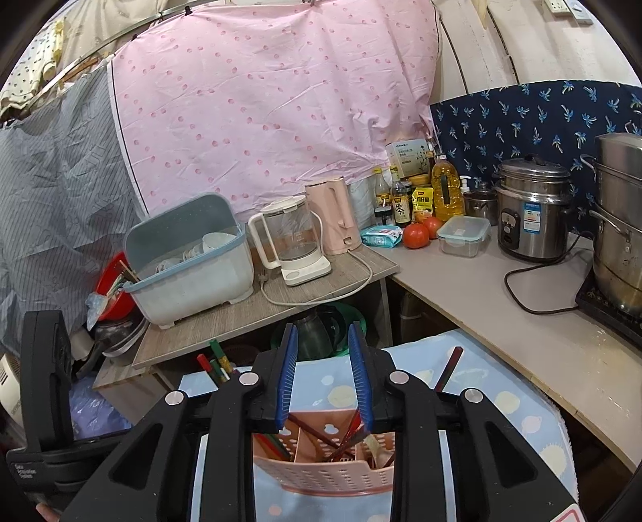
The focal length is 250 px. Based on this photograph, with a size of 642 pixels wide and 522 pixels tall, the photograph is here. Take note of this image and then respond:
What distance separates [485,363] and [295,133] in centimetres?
90.4

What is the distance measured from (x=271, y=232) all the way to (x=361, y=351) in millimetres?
664

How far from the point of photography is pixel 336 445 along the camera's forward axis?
26.1cm

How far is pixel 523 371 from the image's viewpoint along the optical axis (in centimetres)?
29.1

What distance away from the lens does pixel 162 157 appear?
67.9 cm

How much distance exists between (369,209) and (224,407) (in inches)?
40.63

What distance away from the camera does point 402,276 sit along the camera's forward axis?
0.658 m

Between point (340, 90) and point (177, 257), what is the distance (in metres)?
0.902

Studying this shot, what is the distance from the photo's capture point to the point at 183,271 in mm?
586

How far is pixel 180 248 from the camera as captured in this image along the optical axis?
2.612ft

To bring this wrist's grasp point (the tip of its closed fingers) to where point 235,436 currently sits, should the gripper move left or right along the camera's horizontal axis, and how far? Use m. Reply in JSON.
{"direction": "left", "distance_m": 0.024}

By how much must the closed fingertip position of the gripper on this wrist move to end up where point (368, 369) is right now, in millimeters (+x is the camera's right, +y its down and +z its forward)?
(15, -1, -46)

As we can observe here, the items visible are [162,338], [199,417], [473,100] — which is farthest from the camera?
[473,100]

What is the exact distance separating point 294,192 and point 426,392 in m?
0.903

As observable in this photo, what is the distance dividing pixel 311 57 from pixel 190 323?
42.04 inches

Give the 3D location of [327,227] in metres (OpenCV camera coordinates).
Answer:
(0.014, -0.138, 0.786)

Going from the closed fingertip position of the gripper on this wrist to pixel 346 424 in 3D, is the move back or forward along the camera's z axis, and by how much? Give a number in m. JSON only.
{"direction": "forward", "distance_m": 0.114}

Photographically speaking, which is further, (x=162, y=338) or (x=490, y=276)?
(x=162, y=338)

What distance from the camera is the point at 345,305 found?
904mm

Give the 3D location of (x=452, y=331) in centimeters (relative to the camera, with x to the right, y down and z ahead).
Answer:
(28.6, 13.4, 48.4)

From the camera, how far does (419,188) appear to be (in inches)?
34.73

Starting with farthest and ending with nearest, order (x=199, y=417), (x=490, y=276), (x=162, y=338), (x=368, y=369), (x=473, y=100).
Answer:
(x=473, y=100) > (x=162, y=338) > (x=490, y=276) > (x=368, y=369) > (x=199, y=417)

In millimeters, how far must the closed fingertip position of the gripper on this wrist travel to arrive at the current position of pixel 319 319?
685

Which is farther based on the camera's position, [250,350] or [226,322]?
[250,350]

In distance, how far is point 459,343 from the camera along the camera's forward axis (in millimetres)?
441

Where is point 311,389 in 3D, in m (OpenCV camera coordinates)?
(-0.022, 0.229, 0.442)

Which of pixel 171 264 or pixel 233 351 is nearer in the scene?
pixel 171 264
